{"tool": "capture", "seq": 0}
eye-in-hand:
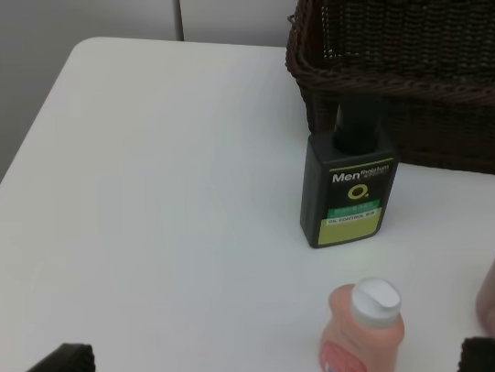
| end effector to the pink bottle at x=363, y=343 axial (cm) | 21 |
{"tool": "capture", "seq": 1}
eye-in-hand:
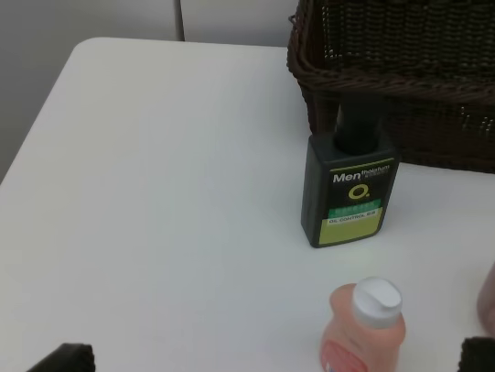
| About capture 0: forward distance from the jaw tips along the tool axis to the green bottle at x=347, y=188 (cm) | 34 |
